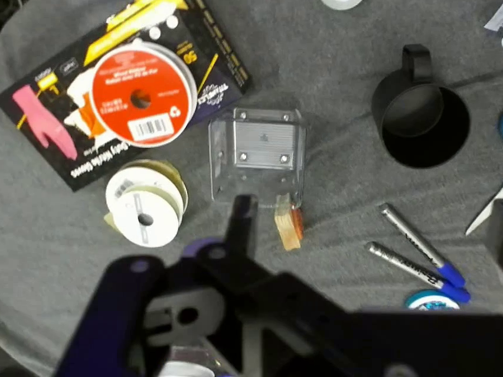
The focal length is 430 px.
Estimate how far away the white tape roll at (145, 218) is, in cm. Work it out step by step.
Physical size ≈ 8.6 cm
Edge pixels: (128, 188), (161, 246)
Size in pixels = √((161 − 128)² + (246 − 188)²) = 67 px
Distance from the camera = focal length × physical size ÷ size in pixels = 430 × 8.6 ÷ 67 = 55.2 cm
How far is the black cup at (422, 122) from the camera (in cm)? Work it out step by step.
Physical size ≈ 11.2 cm
Edge pixels: (389, 74), (448, 160)
Size in pixels = √((448 − 389)² + (160 − 74)²) = 104 px
Distance from the camera = focal length × physical size ÷ size in pixels = 430 × 11.2 ÷ 104 = 46.3 cm
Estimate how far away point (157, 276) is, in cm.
10.3
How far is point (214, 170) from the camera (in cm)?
52.4
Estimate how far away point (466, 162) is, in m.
0.536
